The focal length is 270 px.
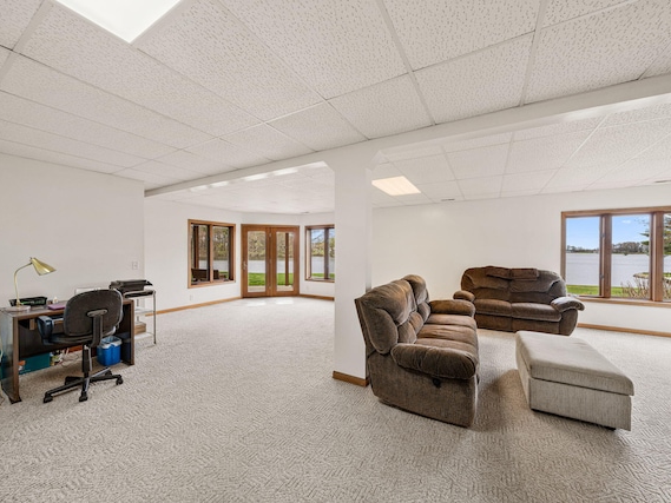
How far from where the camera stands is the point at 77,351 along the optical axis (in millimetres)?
3680

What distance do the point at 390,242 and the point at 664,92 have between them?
206 inches

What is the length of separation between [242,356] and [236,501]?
7.08 feet

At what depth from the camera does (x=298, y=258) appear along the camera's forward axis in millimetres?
8219

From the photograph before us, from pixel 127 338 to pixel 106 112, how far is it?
2563 millimetres

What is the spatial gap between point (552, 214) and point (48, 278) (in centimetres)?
788

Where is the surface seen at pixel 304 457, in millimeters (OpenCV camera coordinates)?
(-197, 1358, 1785)

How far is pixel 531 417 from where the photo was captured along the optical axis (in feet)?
7.17

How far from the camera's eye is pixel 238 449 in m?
1.87

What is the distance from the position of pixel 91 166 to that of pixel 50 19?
2.93 metres

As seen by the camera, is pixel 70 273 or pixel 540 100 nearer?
pixel 540 100

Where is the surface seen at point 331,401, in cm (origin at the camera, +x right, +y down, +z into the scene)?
(-3, 136, 246)

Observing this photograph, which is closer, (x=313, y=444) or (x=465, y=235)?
(x=313, y=444)

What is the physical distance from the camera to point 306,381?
285 centimetres

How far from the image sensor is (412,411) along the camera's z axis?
2.25 meters

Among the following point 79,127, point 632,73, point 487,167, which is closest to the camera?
point 632,73

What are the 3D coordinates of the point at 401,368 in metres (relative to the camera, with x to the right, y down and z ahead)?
(0.57, 0.99, 2.28)

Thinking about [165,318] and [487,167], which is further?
[165,318]

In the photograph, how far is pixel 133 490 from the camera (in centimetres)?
156

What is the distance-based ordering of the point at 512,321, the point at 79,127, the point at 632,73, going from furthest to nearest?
the point at 512,321 > the point at 79,127 > the point at 632,73

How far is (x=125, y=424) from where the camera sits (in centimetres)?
217

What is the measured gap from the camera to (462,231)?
19.2 ft

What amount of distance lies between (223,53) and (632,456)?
3600 millimetres
